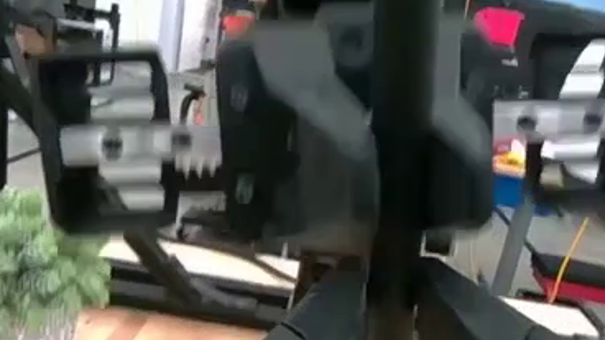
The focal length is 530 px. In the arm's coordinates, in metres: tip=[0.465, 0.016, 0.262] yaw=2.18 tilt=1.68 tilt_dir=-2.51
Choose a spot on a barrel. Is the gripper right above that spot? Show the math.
Barrel: pixel (403, 135)
Going straight down, the gripper lands at: (381, 305)
Gap right in the image ≈ -0.004 m
Gap up in the image ≈ -0.009 m (measured parallel to the ground, though from here the point appears above the landing spot)
Image right, in the arm's axes = (cos(yaw), sin(yaw)) = (cos(2.18), sin(2.18)) = (-0.572, 0.820)
Image up, in the arm's axes = (-sin(yaw), cos(yaw)) = (-0.820, -0.572)
Move = gap right × image right + gap up × image up = -0.004 × (-0.572, 0.820) + (-0.009) × (-0.820, -0.572) = (0.010, 0.002) m
New position = tip + move = (0.465, 0.016) + (0.010, 0.002) = (0.475, 0.018) m
Length of the move = √(0.010² + 0.002²) = 0.010 m
Lined up (within 0.02 m)? 0.010 < 0.02, so yes
